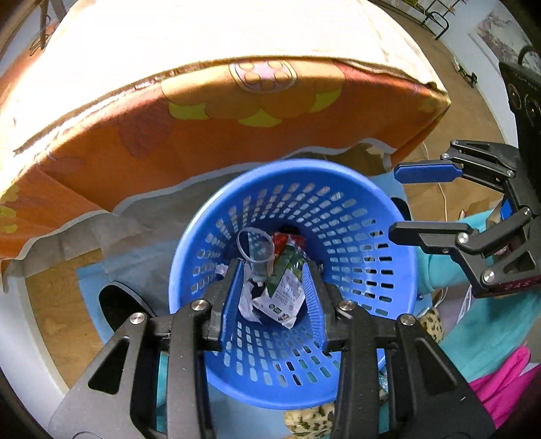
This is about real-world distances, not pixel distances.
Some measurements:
- I'm wondering how far pixel column 397, row 165 is from pixel column 210, row 160.
- Approximately 21.5 centimetres
- I'm wondering how far pixel column 386, row 135 is from pixel column 178, row 160.
- Approximately 36.7 centimetres
- I'm wondering how far pixel column 406, row 139 is from pixel column 324, row 371.
- Approximately 44.3 centimetres
- what is distance of pixel column 423, row 87 to the camera
- Approximately 20.8 centimetres
